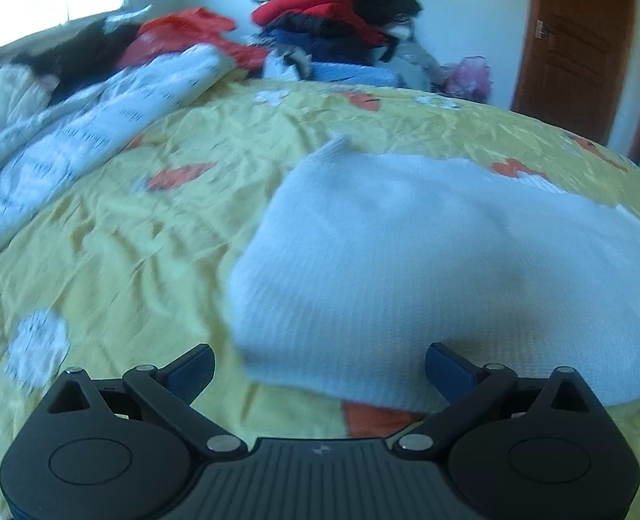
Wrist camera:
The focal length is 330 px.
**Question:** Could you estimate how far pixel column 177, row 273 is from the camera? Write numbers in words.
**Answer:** twenty centimetres

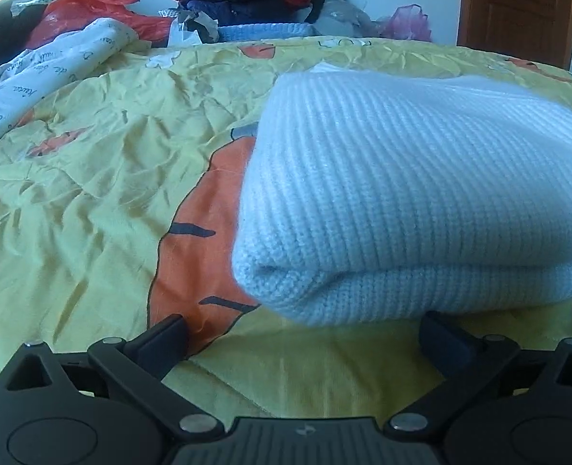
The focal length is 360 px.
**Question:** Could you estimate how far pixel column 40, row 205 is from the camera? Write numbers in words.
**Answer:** twenty-one centimetres

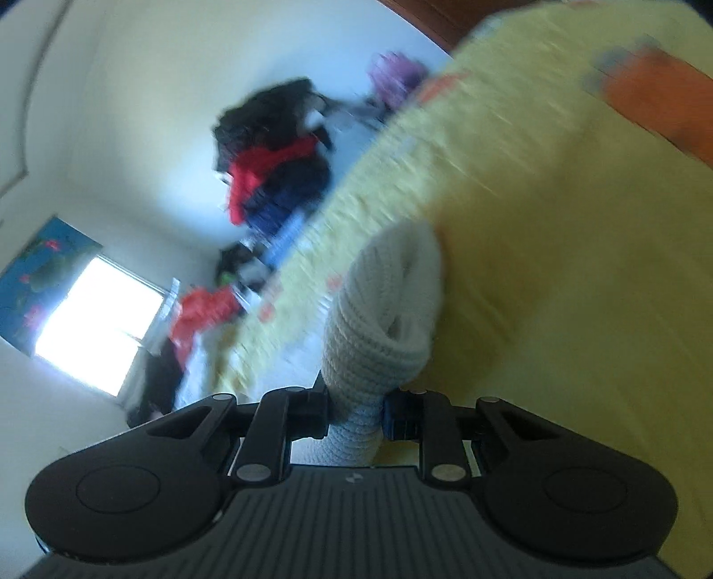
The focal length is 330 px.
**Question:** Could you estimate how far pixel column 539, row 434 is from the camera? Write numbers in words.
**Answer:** seven centimetres

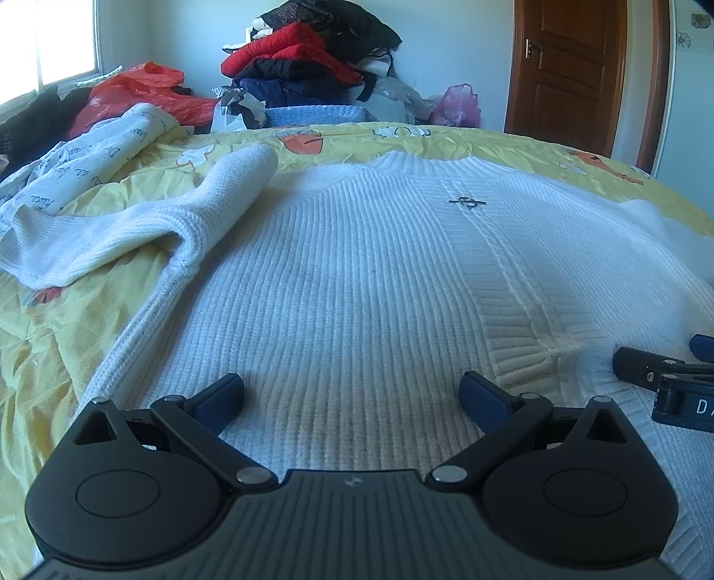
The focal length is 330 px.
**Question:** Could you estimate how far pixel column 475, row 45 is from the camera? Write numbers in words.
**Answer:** one hundred fifty-five centimetres

